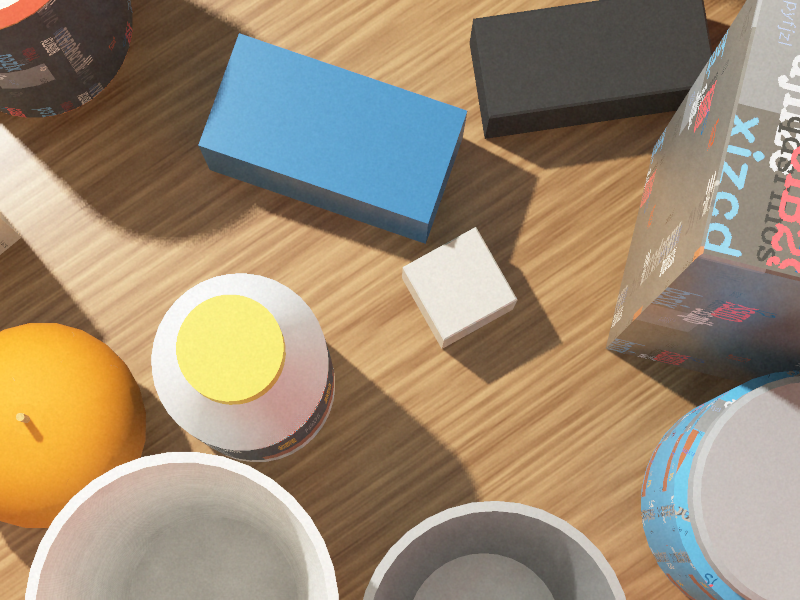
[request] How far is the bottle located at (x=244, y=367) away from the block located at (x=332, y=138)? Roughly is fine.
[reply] 116 millimeters
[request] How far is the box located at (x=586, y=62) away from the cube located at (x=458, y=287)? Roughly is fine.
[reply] 85 millimeters
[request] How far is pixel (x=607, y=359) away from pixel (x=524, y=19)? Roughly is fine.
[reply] 118 millimeters
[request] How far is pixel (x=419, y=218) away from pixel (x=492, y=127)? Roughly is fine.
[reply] 49 millimeters
